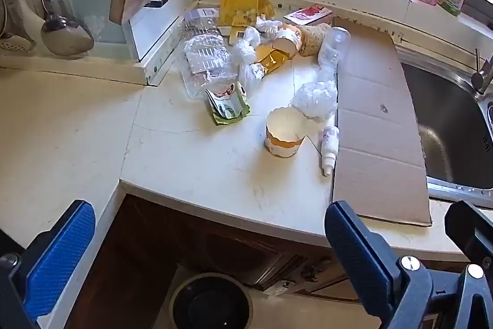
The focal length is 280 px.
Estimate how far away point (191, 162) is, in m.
0.374
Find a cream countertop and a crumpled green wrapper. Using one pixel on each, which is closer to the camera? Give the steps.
Cream countertop: pixel (208, 171), depth: about 36.3 cm
Crumpled green wrapper: pixel (228, 103), depth: about 41.9 cm
Depths: 36.3 < 41.9
Closer to the camera: cream countertop
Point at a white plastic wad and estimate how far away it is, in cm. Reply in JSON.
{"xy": [315, 99], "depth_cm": 39.0}
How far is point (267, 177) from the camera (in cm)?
35.2
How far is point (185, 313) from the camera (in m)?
0.761
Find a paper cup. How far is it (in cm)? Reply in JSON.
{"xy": [284, 132], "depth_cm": 36.7}
